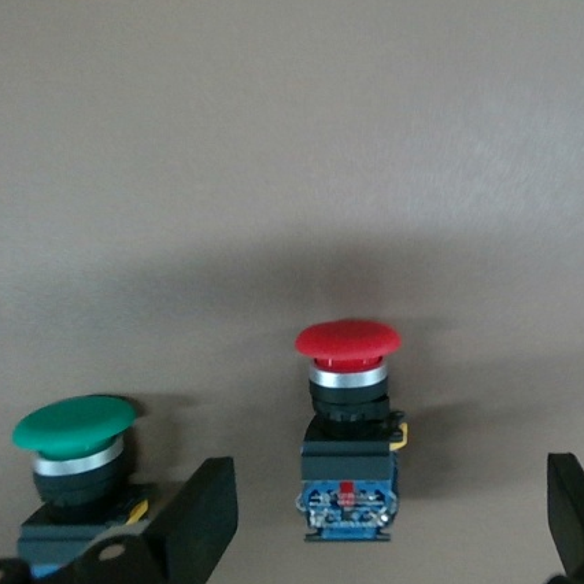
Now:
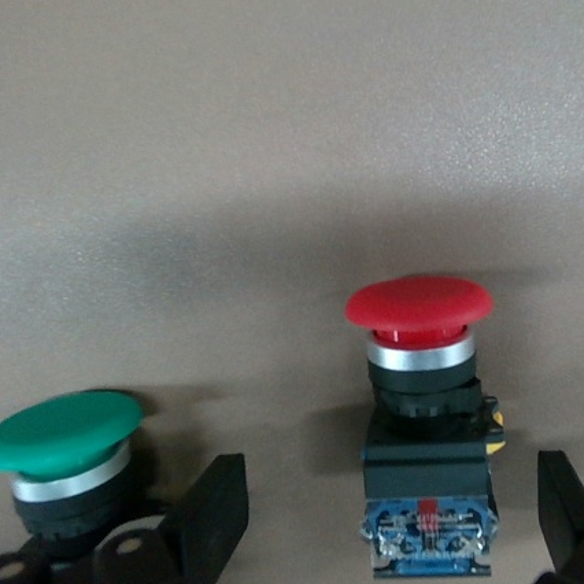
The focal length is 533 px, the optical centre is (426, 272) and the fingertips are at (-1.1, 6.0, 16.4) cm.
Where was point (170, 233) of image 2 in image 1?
[165, 278]
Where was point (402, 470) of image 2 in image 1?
[329, 460]
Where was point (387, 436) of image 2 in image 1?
[319, 435]
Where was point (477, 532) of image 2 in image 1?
[381, 508]
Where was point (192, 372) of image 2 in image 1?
[175, 384]
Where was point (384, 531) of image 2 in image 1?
[314, 505]
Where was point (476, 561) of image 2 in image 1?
[380, 530]
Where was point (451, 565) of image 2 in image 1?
[362, 532]
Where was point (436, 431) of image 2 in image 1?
[356, 432]
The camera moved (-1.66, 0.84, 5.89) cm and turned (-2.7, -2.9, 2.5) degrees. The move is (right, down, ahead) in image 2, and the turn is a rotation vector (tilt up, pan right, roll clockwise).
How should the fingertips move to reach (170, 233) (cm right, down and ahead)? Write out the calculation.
In image 1: (165, 278)
Lens distortion: small
With the camera's turn undone = (165, 278) rotated by (2.7, 2.9, -2.5) degrees = (198, 264)
Parallax in y = 264 - 233 = 31 px
Pixels from centre = 264 - 272 = -8 px
Depth = (focal length * move down - pixels from centre * move ahead) / parallax = (533 * 0.84 - (-8) * 5.89) / 31 = (447.72 - (-47.12)) / 31 = 494.84 / 31 = 16.0 cm
Right of the camera = (x - centre x) * depth / focal length = (170 - 426) * 16.0 / 533 = -7.7 cm
Down from the camera = (y - centre y) * depth / focal length = (233 - 272) * 16.0 / 533 = -1.2 cm
From the fingertips = (right, down, depth) - fingertips = (-7.7, -1.2, 16.0) - (-1.1, 6.0, 16.4) = (-6.6, -7.2, -0.4) cm
Would the fingertips close on that exact spot? no
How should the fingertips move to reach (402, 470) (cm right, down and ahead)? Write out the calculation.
In image 1: (329, 460)
Lens distortion: small
With the camera's turn undone = (329, 460) rotated by (2.7, 2.9, -2.5) degrees = (365, 434)
Parallax in x = 365 - 402 = -37 px
Pixels from centre = 365 - 426 = -61 px
Depth = (focal length * move right - pixels from centre * move ahead) / parallax = (533 * (-1.66) - (-61) * 5.89) / (-37) = (-884.78 - (-359.29)) / (-37) = -525.49 / (-37) = 14.2 cm
Right of the camera = (x - centre x) * depth / focal length = (402 - 426) * 14.2 / 533 = -0.6 cm
Down from the camera = (y - centre y) * depth / focal length = (470 - 272) * 14.2 / 533 = 5.3 cm
From the fingertips = (right, down, depth) - fingertips = (-0.6, 5.3, 14.2) - (-1.1, 6.0, 16.4) = (0.5, -0.7, -2.2) cm
Would the fingertips close on that exact spot? yes
